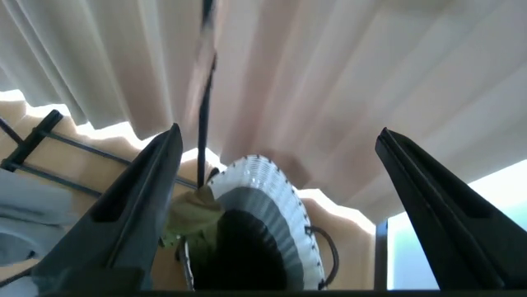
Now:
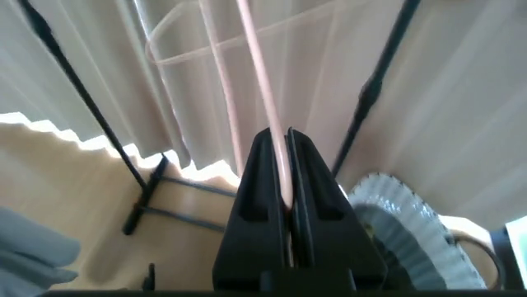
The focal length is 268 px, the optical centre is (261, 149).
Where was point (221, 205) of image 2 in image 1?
[110, 172]
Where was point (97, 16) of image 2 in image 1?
out of view
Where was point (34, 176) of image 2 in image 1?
out of view
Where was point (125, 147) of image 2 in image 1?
[5, 92]
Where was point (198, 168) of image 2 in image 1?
[95, 128]
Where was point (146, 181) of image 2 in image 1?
[23, 137]
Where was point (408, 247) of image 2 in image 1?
[282, 233]
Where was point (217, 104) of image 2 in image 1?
[100, 56]
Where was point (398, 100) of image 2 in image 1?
[292, 80]
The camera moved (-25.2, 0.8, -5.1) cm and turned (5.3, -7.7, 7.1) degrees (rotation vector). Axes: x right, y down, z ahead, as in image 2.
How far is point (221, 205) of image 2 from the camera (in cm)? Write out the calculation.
Same point in image 1: (110, 172)
Lens distortion: small
Without the rotation = (110, 172) rotated by (-5.3, 7.7, -7.1) degrees = (158, 211)
Shift in x = 158 - 221 = -63 px
Pixels from centre = 158 - 261 = -103 px
Depth = (focal length * move right - pixels from centre * move ahead) / shift = (268 * (-25.2) - (-103) * (-5.1)) / (-63) = (-6753.6 - 525.3) / (-63) = -7278.9 / (-63) = 115.5 cm
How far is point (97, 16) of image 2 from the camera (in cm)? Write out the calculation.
Same point in image 1: out of view, so can't triangulate
Depth ≈ 68.0 cm
